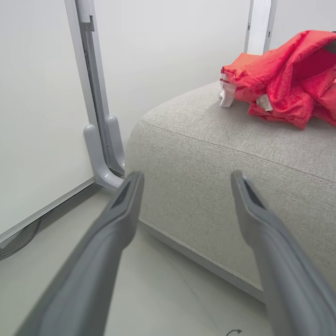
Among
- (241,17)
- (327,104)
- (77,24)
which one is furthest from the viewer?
(241,17)

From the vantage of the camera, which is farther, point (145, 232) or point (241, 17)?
point (241, 17)

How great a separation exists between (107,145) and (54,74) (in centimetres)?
25.4

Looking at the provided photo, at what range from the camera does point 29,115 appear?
0.520m

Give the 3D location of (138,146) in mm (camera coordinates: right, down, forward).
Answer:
(-55, -41, 434)

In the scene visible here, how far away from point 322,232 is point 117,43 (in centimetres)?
65.4

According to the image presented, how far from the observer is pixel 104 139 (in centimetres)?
71.8

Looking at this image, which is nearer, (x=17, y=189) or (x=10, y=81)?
(x=10, y=81)

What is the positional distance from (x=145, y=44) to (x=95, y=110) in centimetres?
26.1

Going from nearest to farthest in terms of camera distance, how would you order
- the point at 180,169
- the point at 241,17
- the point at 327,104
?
the point at 327,104, the point at 180,169, the point at 241,17

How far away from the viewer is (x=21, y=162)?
0.539 m

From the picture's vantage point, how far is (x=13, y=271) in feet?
1.840

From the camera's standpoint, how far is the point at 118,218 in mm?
81

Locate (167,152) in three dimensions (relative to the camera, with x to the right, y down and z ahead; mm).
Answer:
(-1, -26, 383)

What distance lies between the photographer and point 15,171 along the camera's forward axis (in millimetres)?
536

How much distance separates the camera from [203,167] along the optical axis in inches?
13.44

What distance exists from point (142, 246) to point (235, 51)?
3.805 ft

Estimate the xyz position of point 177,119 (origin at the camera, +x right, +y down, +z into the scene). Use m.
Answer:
(0.018, -0.085, 0.398)

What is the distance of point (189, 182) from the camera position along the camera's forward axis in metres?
0.362

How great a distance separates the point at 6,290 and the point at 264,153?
1.964 feet

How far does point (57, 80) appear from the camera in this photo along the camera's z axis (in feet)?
1.782

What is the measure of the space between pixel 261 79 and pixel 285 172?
126 mm

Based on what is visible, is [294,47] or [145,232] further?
[145,232]
